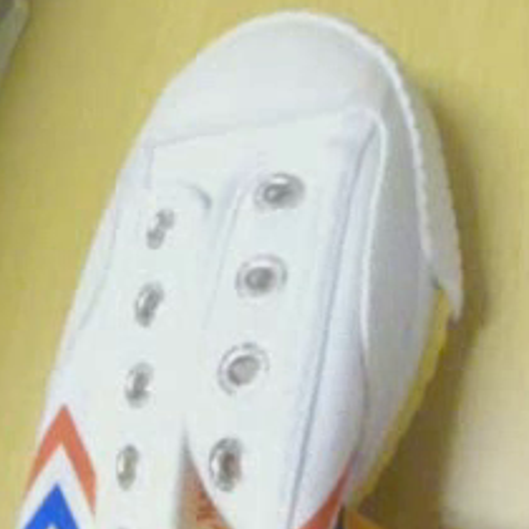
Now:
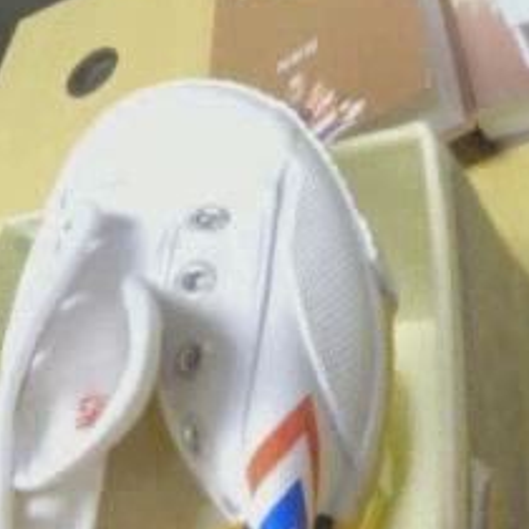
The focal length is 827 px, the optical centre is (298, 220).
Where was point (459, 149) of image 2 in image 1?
out of view
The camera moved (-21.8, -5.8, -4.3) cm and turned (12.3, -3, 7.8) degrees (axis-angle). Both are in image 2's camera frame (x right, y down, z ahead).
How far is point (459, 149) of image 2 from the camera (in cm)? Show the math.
In image 1: out of view, so can't triangulate
Depth by eye ≈ 44.8 cm
